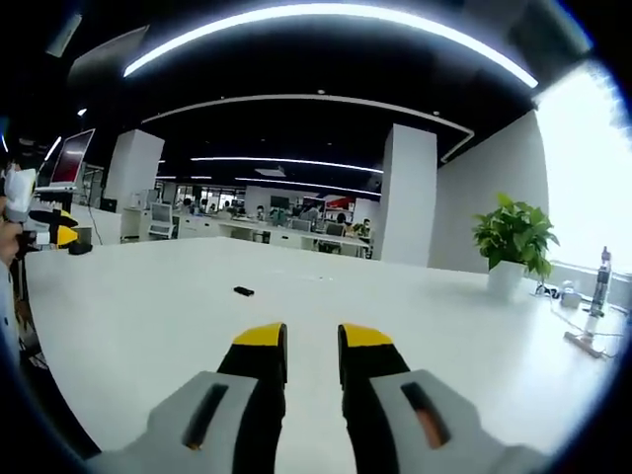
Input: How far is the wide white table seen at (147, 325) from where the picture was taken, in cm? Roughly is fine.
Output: 19 cm.
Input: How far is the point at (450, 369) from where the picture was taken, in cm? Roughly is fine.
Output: 18 cm.
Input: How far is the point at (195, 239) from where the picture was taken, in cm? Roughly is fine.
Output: 92 cm.
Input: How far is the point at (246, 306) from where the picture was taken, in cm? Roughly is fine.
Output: 32 cm.
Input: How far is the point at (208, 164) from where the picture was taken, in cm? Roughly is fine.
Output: 462 cm.
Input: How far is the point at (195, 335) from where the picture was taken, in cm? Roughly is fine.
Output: 21 cm.
